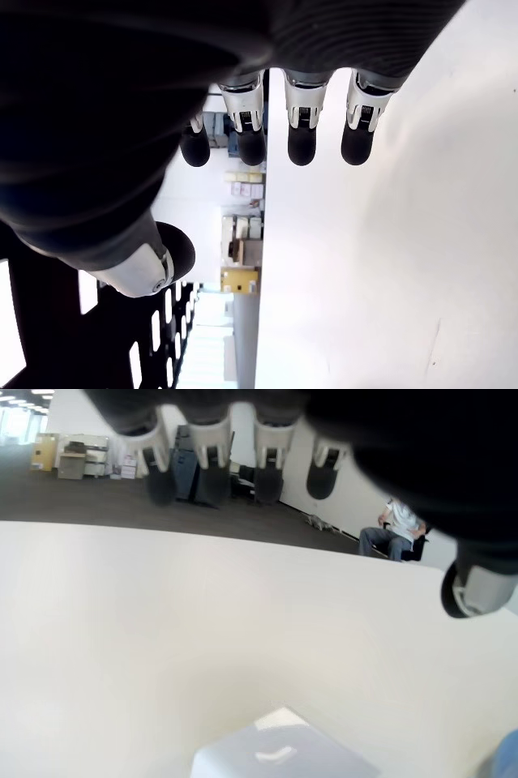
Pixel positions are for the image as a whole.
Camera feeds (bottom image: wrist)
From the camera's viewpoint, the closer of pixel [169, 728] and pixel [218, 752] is pixel [218, 752].
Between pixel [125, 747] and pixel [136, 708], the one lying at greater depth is pixel [136, 708].
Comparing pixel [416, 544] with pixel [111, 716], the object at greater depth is pixel [416, 544].
